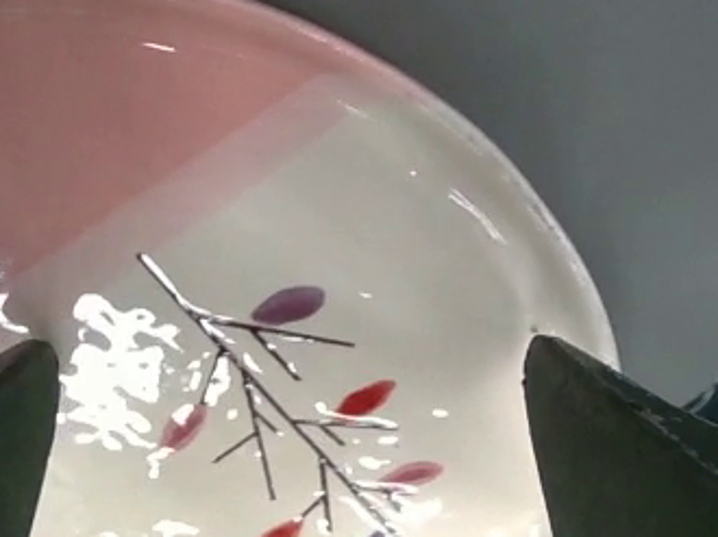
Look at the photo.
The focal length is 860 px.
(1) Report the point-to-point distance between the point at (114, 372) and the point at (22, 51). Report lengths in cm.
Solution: 5.9
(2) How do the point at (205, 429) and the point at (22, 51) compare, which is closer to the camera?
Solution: point at (22, 51)
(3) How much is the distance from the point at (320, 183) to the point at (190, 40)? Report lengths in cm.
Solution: 3.2
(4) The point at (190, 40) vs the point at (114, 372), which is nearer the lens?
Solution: point at (190, 40)
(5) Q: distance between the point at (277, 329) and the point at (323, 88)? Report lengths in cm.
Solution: 4.4
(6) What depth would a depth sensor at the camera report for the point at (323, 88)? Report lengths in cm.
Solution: 13.3
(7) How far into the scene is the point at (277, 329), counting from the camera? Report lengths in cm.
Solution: 15.1
